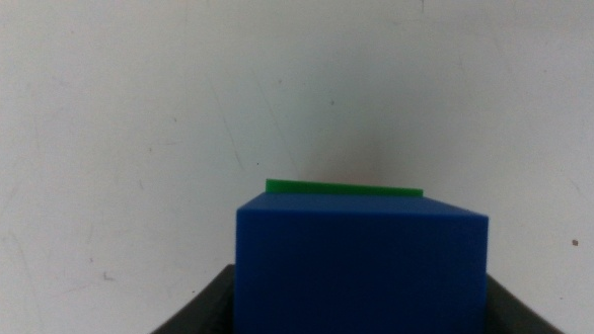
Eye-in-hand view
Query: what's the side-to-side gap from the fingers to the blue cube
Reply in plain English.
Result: 0.1 inches to the right to line up with the blue cube.
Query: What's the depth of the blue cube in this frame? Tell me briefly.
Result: Looks like 4.0 inches.
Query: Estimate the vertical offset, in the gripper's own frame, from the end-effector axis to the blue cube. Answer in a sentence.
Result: I'd say 0.6 inches up.
